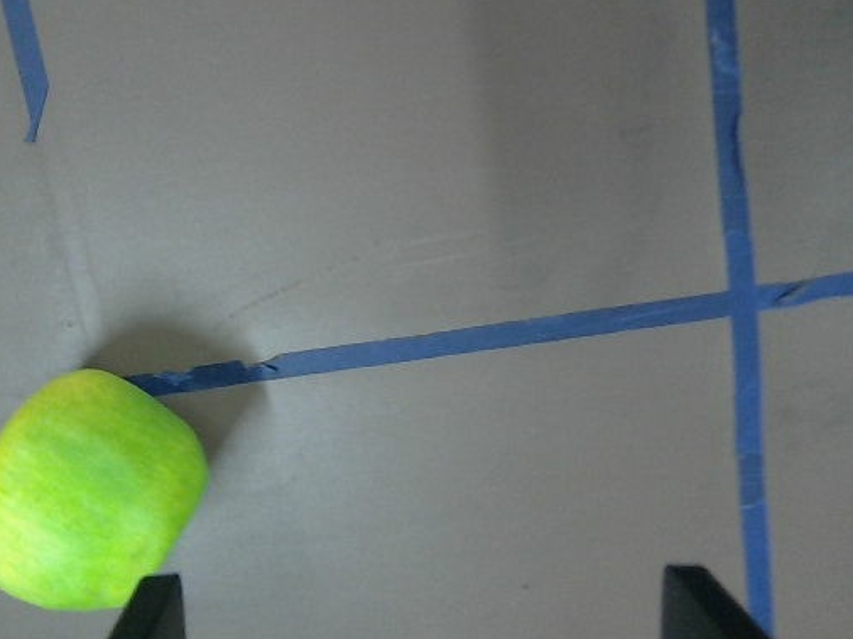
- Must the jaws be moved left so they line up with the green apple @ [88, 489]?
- Yes.
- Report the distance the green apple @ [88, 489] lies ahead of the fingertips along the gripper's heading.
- About 9.9 centimeters.
